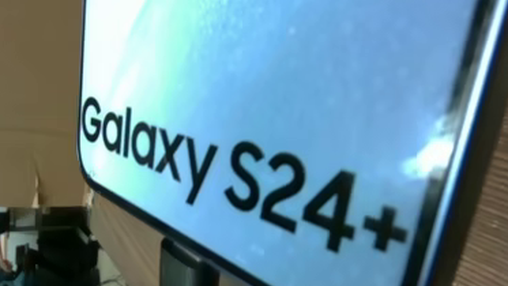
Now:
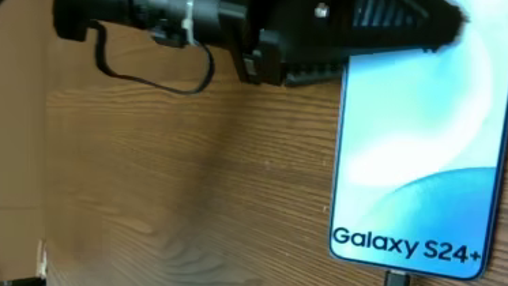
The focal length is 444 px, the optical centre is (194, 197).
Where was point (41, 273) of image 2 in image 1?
[87, 203]
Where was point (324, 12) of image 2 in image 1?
out of view
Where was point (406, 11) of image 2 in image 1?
out of view
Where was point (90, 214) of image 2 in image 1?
hidden
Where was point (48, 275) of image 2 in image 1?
[94, 207]
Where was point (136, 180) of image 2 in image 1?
hidden
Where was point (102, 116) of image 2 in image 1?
hidden
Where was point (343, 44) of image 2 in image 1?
moved
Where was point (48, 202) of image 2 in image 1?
hidden
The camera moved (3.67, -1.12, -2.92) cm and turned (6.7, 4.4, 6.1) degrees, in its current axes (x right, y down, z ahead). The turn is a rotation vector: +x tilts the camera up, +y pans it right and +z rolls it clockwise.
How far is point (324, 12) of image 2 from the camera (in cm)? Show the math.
Same point in image 1: out of view, so can't triangulate
Depth by eye ≈ 20.3 cm
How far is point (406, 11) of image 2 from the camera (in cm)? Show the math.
Same point in image 1: out of view, so can't triangulate
Depth by eye ≈ 20.2 cm
